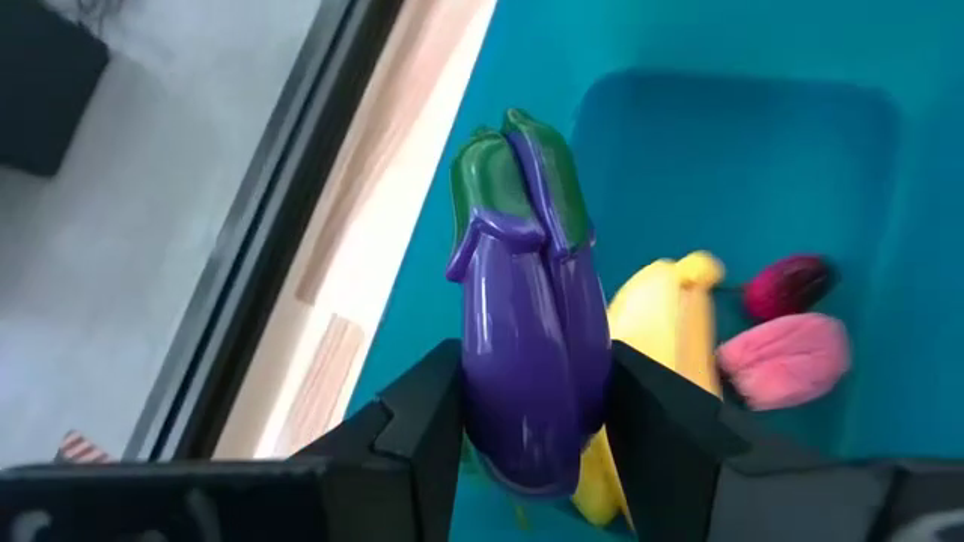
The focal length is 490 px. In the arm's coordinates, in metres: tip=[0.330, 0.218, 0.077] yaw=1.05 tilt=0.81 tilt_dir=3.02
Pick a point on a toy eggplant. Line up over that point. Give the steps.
Toy eggplant: pixel (536, 360)
Where the gripper would land: (531, 360)
Error right in the picture ≈ 0.010 m
Error up in the picture ≈ -0.006 m
Picture right, in the arm's axes = (cos(yaw), sin(yaw)) = (cos(1.05), sin(1.05)) = (0.498, 0.867)
Picture up, in the arm's axes = (-sin(yaw), cos(yaw)) = (-0.867, 0.498)
Move = error right × picture right + error up × picture up = 0.010 × (0.498, 0.867) + (-0.006) × (-0.867, 0.498) = (0.010, 0.006) m
New position = tip + move = (0.330, 0.218) + (0.010, 0.006) = (0.340, 0.224) m
Length of the move = √(0.010² + 0.006²) = 0.012 m
Lined up before moving (within 0.02 m)? 0.012 < 0.02, so yes
